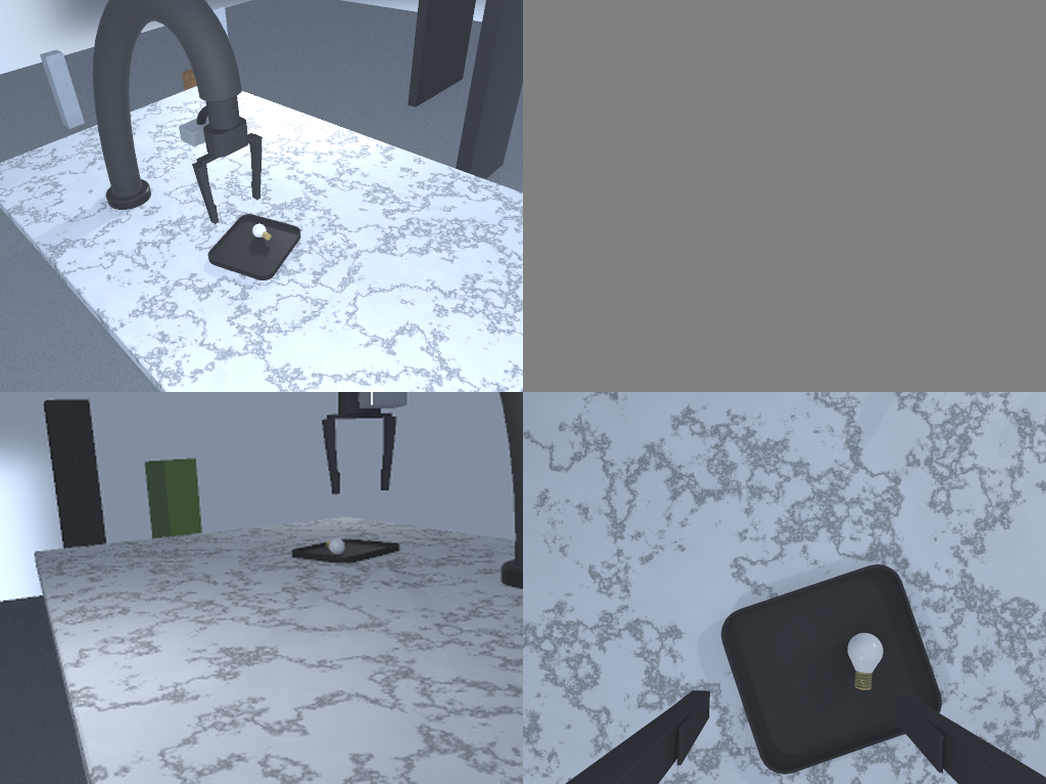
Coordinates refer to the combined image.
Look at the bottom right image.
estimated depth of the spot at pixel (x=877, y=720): 0.209 m.
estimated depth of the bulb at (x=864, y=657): 0.186 m.
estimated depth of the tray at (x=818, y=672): 0.209 m.
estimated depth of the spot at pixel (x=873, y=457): 0.216 m.
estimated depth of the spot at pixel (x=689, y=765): 0.209 m.
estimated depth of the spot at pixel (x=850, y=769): 0.211 m.
